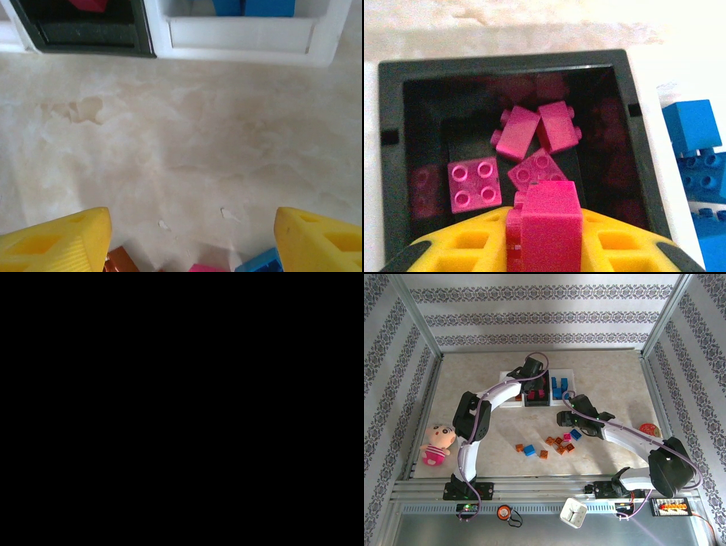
With depth held fixed, what translation aligns the gripper with the orange brick near (119, 261) (inches)? Just the number. Positive means right and down. -2.2, 3.7
Along the gripper's axis, how far is the orange brick near (119, 261) ahead of the jaws (inches)? Just the number. 1.9
